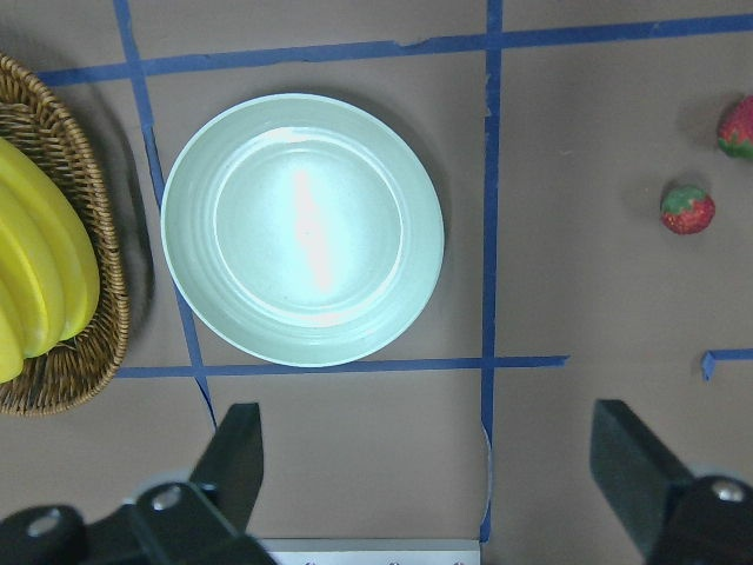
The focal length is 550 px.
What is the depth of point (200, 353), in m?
0.450
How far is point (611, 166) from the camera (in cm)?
37.6
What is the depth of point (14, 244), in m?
0.338
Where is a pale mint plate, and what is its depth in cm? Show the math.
Location: (304, 232)
Edges: (161, 230), (442, 230)
Span in pixels = 442 - 161 = 281 px
Real span ≈ 19.6 cm
Depth = focal length · real span / span in pixels = 550 · 19.6 / 281 = 38.4 cm
